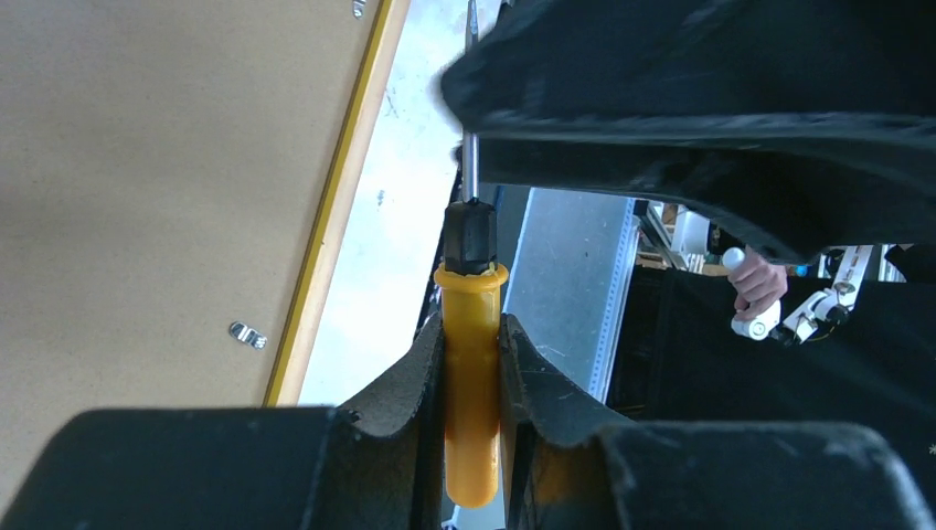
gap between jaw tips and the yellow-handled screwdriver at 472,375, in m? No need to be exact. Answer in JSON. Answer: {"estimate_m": 0.03}
